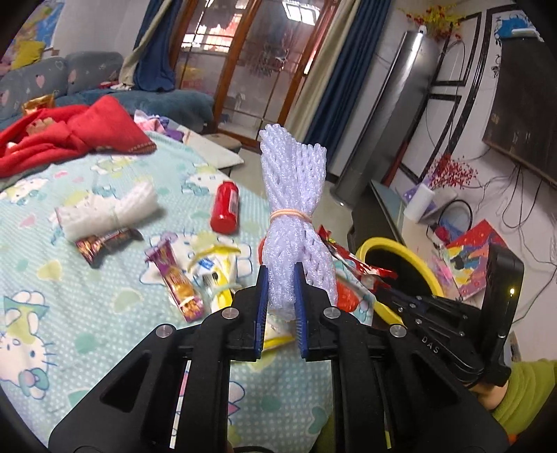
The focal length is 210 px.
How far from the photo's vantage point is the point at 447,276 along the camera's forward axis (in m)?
0.59

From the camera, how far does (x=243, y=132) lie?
2338 mm

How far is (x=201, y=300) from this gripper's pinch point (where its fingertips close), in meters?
0.09

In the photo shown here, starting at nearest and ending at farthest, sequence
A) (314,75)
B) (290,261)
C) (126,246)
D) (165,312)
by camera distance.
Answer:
(290,261) < (165,312) < (126,246) < (314,75)

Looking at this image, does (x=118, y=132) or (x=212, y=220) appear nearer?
(x=212, y=220)

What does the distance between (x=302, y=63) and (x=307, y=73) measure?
12.5cm

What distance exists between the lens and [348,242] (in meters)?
1.39

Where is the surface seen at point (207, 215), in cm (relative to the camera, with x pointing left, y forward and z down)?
(10.0, 29.0, -0.9)

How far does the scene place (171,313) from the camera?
16.3cm

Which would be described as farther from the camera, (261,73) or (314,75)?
(261,73)

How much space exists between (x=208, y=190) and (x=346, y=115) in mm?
1866

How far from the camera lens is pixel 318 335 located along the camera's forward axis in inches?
2.74

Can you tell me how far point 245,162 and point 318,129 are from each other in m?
0.75

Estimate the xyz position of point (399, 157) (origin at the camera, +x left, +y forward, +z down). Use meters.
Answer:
(-1.101, 1.667, -0.587)

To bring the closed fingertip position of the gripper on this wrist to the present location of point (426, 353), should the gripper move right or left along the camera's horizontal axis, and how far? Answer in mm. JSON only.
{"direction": "right", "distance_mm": 51}

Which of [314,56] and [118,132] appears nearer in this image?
[118,132]

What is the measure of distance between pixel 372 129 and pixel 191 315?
184.2cm

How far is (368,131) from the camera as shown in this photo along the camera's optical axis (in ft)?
5.18

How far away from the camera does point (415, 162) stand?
145.1cm

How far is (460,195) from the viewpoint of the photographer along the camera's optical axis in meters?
0.86

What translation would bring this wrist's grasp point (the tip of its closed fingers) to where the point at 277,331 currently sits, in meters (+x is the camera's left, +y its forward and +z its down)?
(0.000, 0.032, 0.056)

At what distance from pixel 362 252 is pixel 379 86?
78.12 inches

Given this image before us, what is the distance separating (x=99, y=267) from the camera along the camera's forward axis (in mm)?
160

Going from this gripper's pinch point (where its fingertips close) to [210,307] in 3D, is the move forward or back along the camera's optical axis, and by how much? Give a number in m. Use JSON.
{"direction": "forward", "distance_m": 0.052}

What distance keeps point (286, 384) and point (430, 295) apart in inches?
19.00

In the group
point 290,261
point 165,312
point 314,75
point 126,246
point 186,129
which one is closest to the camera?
point 290,261

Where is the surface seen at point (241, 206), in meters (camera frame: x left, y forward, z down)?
(0.057, 0.333, -0.024)
